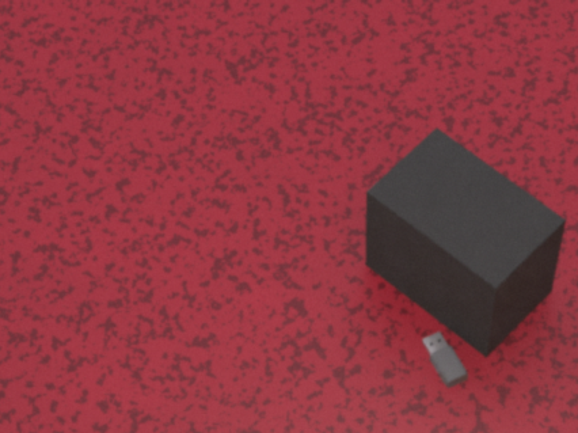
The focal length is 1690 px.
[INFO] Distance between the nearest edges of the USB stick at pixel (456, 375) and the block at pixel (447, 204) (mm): 8
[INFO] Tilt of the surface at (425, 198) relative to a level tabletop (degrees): 0
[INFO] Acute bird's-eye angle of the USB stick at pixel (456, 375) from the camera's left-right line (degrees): 64
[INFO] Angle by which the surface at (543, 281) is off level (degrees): 90
